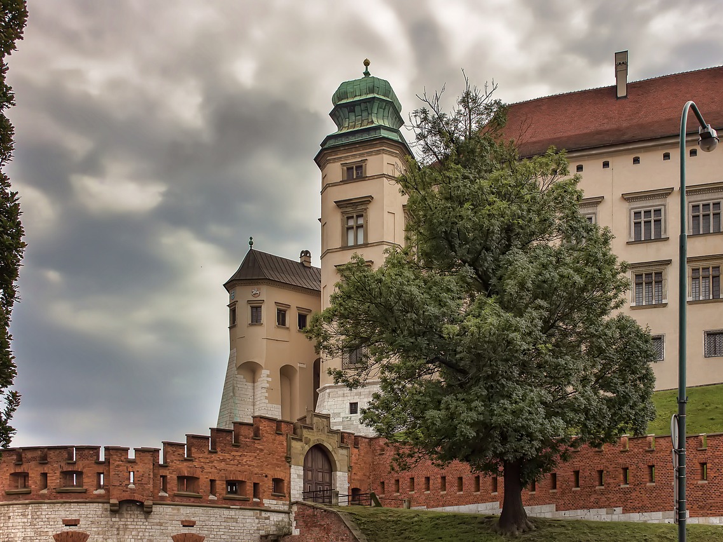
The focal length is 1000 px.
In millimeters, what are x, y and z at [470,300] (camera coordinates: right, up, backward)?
(3411, -932, -31046)

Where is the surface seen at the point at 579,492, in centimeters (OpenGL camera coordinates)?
(745, -758, -3395)

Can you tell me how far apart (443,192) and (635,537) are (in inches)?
454

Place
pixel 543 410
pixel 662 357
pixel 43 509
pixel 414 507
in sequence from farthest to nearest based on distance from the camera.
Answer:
pixel 662 357, pixel 414 507, pixel 43 509, pixel 543 410

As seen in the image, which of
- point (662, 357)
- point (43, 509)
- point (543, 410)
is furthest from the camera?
point (662, 357)

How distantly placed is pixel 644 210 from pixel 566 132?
19.6ft

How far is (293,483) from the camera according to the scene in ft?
126

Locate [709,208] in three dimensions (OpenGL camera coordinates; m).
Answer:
(16.85, 3.04, -47.97)

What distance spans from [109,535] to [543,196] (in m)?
18.2

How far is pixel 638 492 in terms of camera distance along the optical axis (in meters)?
32.6

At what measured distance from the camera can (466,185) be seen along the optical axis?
29.8 metres

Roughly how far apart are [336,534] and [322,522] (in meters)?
1.28

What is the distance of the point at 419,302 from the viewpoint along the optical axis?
2840cm

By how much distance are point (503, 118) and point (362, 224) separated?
19644mm

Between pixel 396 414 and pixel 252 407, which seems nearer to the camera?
pixel 396 414

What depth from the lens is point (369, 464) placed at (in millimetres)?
42625

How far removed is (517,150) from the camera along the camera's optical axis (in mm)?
32708

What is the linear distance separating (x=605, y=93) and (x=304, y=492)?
28.4 m

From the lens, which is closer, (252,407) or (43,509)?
(43,509)

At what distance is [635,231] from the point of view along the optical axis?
49.3 m

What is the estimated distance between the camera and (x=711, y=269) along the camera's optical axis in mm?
47411

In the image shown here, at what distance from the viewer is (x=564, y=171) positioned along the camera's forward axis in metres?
31.2

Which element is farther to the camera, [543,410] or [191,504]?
[191,504]
